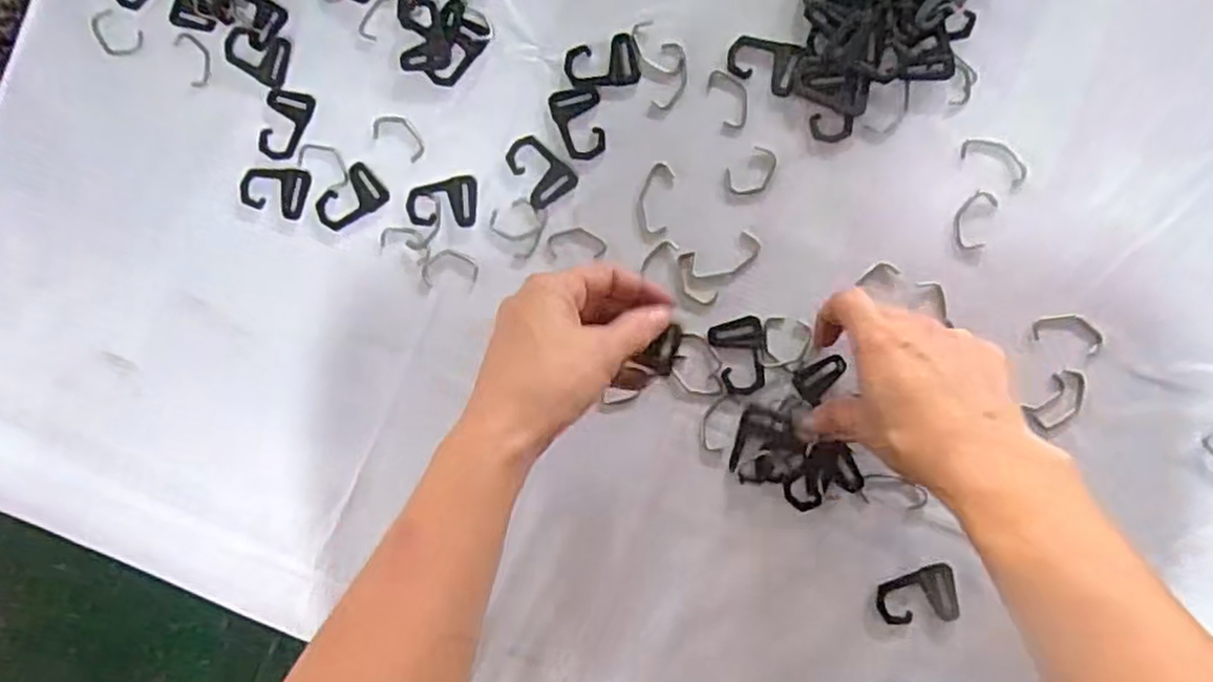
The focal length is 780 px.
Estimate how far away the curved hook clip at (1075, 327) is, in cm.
42.5
